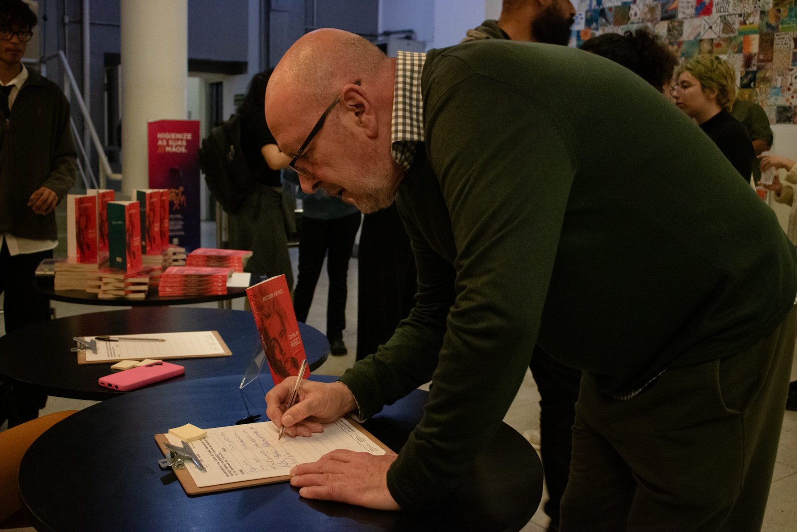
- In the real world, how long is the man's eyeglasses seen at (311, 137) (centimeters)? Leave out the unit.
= 14.5
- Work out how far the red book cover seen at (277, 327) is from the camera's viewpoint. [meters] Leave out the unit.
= 1.805
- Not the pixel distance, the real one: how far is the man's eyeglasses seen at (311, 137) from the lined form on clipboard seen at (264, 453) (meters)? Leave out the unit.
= 0.447
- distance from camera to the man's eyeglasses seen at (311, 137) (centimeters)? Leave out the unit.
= 148.1
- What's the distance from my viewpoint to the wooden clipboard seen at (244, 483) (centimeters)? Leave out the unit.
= 148.0
